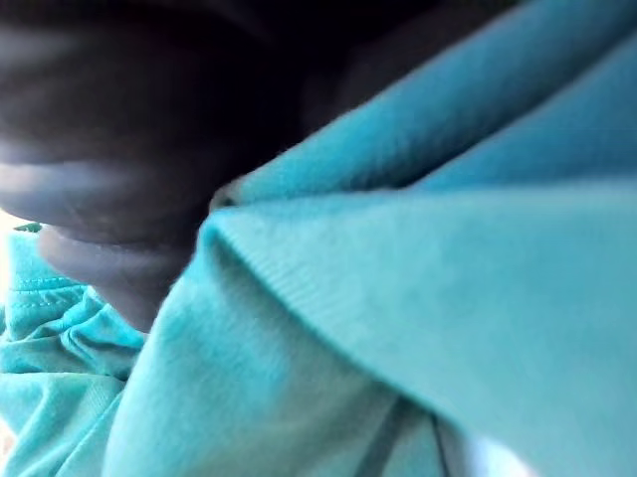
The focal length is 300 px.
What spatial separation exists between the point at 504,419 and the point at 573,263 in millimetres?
22

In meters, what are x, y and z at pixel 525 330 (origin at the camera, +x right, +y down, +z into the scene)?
(0.026, 0.010, 0.037)

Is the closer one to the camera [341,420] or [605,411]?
[605,411]

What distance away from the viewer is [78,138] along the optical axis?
63mm

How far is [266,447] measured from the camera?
0.173 ft

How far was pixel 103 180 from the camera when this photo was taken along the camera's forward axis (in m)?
0.065

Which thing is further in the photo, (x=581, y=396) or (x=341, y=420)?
(x=341, y=420)

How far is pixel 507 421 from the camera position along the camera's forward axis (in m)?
0.039

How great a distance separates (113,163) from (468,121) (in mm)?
69

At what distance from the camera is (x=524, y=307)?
37 mm

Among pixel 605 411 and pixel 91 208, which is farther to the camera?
pixel 91 208

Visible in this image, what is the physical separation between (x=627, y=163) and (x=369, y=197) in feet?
0.109

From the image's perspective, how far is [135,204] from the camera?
0.066m

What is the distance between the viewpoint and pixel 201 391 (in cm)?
5.1

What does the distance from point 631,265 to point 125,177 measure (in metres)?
0.082

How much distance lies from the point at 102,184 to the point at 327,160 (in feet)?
0.164

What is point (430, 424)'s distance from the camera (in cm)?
5.7

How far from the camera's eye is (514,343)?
3.7 cm

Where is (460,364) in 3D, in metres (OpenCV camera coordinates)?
(0.021, 0.016, 0.042)

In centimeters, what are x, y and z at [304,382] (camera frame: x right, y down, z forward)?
(-0.1, 2.3, 5.2)

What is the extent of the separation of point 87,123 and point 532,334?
83mm
